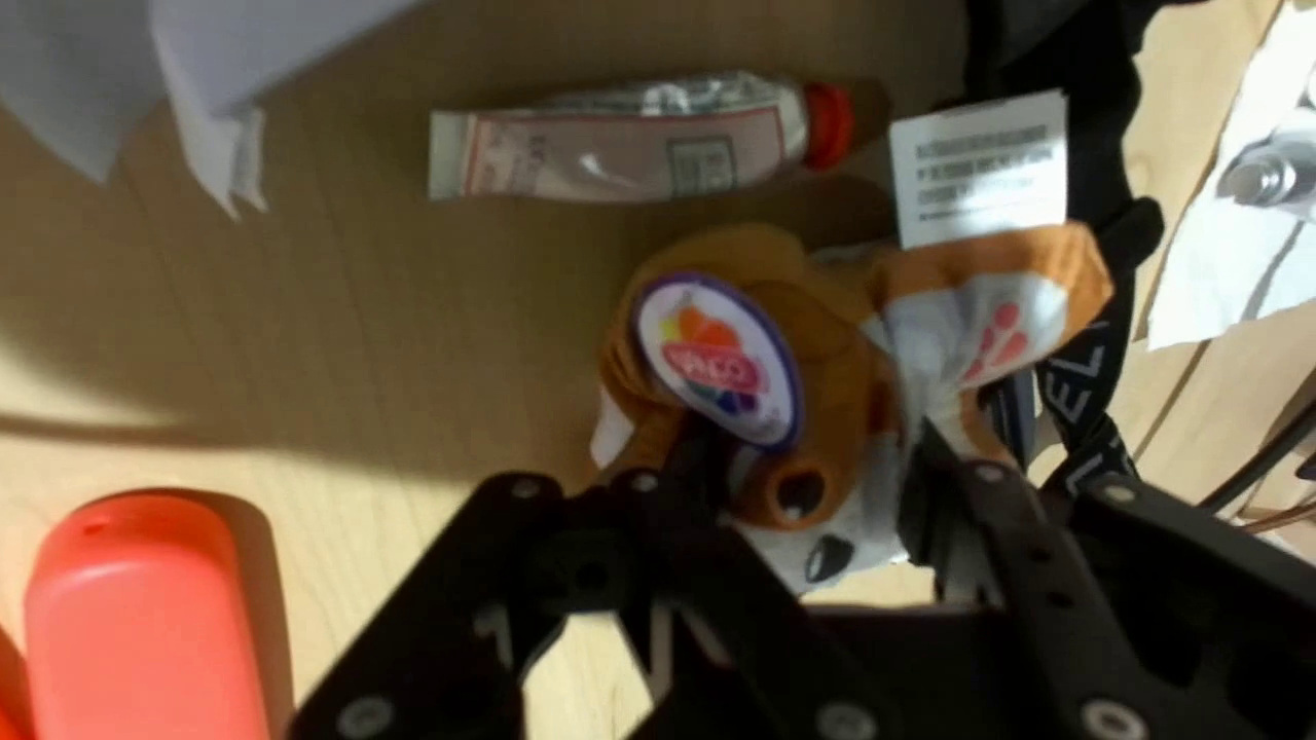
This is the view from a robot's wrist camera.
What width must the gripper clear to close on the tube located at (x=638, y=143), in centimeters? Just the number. 2.1
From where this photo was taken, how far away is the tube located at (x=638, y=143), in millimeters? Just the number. 131
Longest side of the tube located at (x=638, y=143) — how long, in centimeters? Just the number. 8.1
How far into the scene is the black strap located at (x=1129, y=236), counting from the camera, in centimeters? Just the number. 17.1
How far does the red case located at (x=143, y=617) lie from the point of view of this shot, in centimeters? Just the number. 14.2
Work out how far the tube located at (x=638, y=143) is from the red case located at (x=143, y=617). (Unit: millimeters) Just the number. 127
